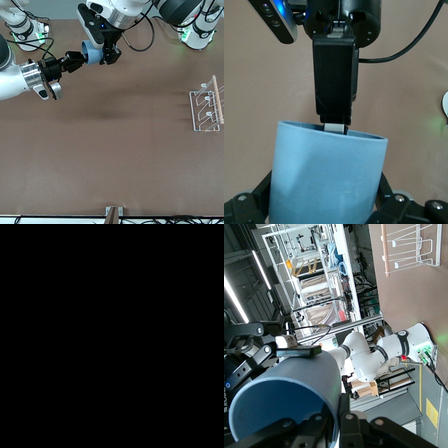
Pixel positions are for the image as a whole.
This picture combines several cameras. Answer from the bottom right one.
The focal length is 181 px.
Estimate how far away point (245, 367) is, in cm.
20.2
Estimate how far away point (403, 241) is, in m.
0.832
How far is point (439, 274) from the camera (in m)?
0.675
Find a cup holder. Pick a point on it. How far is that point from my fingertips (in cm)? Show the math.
Where the fingertips would meet: at (337, 402), depth ≈ 16.4 cm
Cup holder: at (411, 245), depth ≈ 78.2 cm
Ahead = object depth - fingertip depth = 78.2 - 16.4 = 61.8 cm
Right of the fingertips ≈ 28.2 cm
Down from the fingertips ≈ -45.9 cm
Total distance = √(ahead² + right² + down²) = √(61.8² + 28.2² + (-45.9)²) = 82.0 cm
